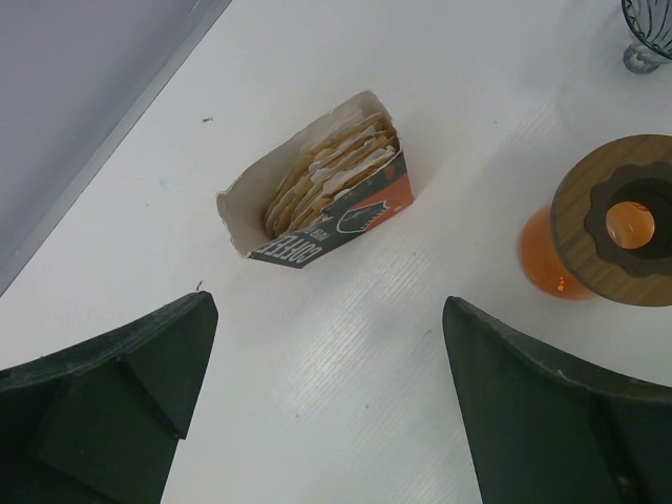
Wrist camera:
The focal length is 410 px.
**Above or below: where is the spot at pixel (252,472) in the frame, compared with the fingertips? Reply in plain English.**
The spot at pixel (252,472) appears below the fingertips in the frame.

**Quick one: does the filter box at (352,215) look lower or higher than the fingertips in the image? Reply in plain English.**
In the image, the filter box at (352,215) appears higher than the fingertips.

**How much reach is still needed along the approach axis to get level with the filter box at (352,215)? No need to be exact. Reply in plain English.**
The approach depth from the fingertips to the filter box at (352,215) is about 6 inches.

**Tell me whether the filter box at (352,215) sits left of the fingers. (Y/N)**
N

